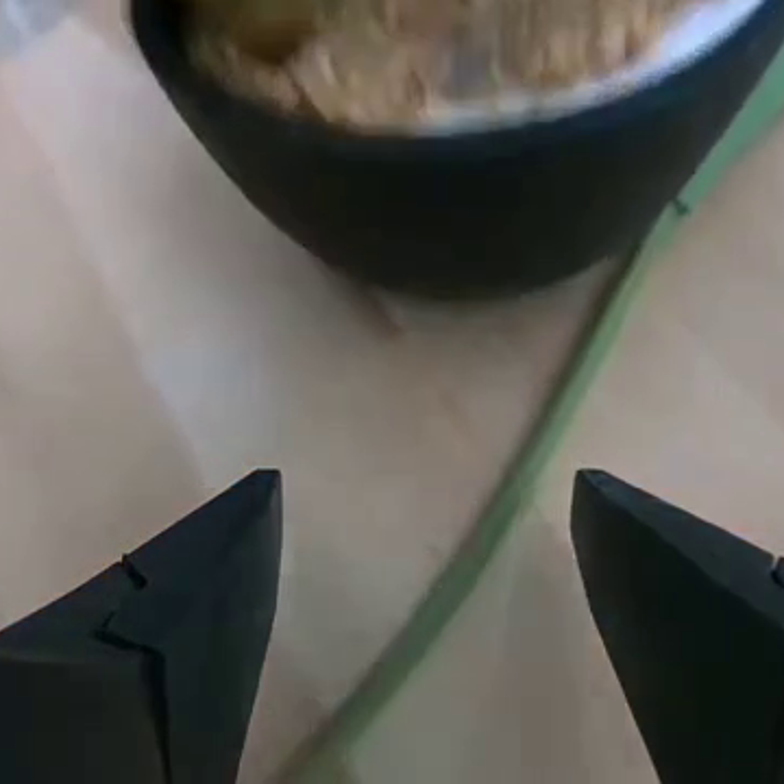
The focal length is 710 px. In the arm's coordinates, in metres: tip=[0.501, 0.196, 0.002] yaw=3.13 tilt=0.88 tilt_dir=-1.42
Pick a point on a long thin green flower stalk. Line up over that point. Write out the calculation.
Long thin green flower stalk: at (545, 445)
Going straight down, the gripper lands at: (451, 523)
Gap right in the picture: about 0.016 m
Gap up in the picture: about 0.012 m
Picture right, in the arm's axes = (cos(yaw), sin(yaw)) = (cos(3.13), sin(3.13)) = (-1.000, 0.012)
Picture up, in the arm's axes = (-sin(yaw), cos(yaw)) = (-0.012, -1.000)
Move = gap right * picture right + gap up * picture up = 0.016 * (-1.000, 0.012) + 0.012 * (-0.012, -1.000) = (-0.016, -0.012) m
Goal = tip + move = (0.501, 0.196) + (-0.016, -0.012) = (0.485, 0.184) m
Distance to move = sqrt((-0.016)^2 + (-0.012)^2) = 0.02000 m
Lined up before moving (within 0.02 m)? 0.02000 >= 0.02, so no
